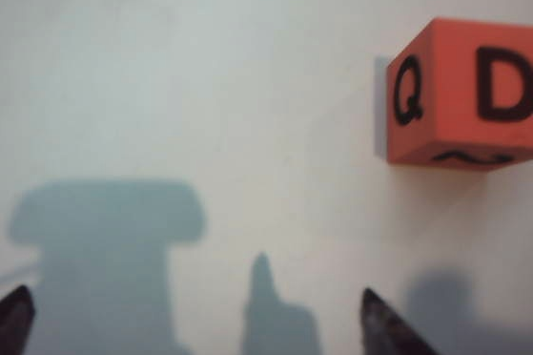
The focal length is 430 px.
* **three-part fingertip move to the orange block (centimeters; positive means right and up and forward):** 9.4, 0.6, 8.9
